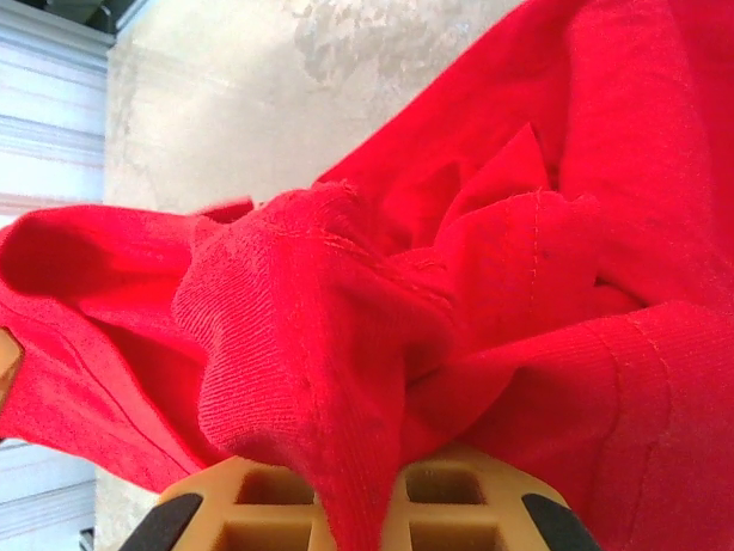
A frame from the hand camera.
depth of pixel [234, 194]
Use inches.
Maybe 15.6in.
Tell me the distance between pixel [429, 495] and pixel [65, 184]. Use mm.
Around 773mm, point to point.
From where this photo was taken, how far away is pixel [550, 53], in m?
Around 0.184m.
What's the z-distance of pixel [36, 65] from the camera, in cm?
Its depth is about 64.8cm.
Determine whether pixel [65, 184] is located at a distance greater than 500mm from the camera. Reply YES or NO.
YES
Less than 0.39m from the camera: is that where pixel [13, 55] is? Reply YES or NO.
NO
